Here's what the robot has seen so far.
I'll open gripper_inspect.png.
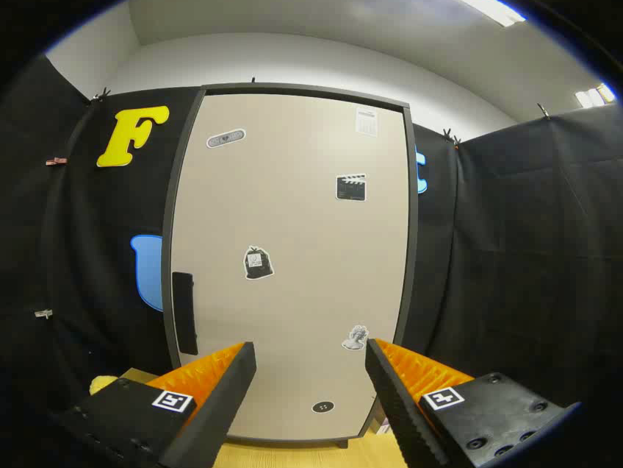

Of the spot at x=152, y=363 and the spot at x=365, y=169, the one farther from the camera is the spot at x=152, y=363.
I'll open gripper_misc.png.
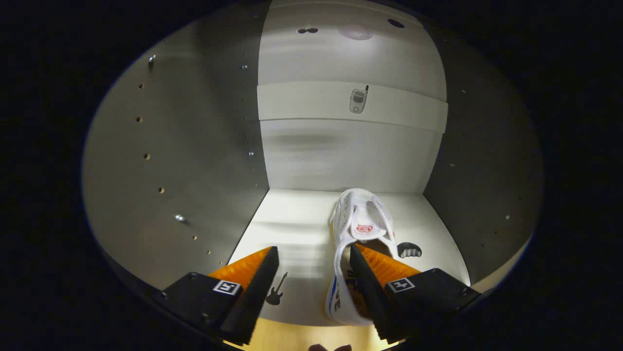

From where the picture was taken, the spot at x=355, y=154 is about 27.3 centimeters away.
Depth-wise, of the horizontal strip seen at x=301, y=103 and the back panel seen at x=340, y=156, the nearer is the horizontal strip.
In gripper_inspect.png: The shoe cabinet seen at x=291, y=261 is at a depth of 33.1 centimeters.
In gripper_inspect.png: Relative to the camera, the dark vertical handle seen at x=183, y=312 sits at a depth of 30.9 centimeters.
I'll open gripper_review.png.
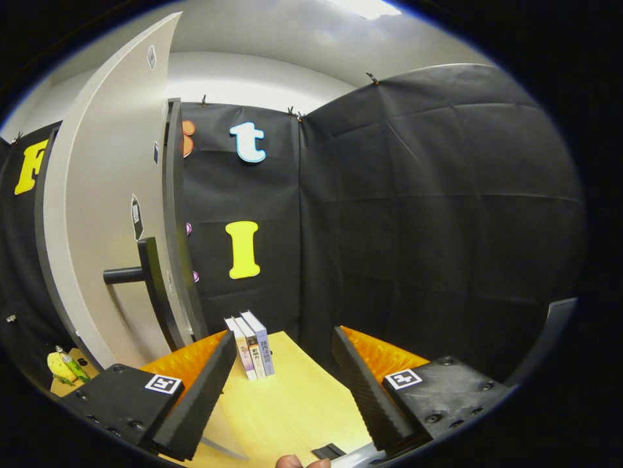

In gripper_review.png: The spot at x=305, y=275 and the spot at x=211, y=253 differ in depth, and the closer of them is the spot at x=211, y=253.
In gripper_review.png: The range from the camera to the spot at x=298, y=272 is 115.0 centimeters.
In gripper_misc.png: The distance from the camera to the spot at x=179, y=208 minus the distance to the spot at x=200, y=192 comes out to -3.0 centimeters.
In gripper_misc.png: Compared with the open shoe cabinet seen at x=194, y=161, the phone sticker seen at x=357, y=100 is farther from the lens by 10.0 centimeters.
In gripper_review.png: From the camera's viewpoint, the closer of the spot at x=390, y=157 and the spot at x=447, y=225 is the spot at x=447, y=225.
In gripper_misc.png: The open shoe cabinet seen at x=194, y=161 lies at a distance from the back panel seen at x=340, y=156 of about 22.7 centimeters.
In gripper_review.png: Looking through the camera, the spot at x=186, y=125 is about 77.0 centimeters away.
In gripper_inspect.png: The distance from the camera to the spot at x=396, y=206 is 35.1 centimeters.
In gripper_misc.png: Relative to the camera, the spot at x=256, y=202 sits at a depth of 26.6 centimeters.
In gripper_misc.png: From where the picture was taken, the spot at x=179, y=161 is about 9.7 centimeters away.
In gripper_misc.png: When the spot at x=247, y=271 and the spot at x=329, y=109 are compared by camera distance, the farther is the spot at x=329, y=109.
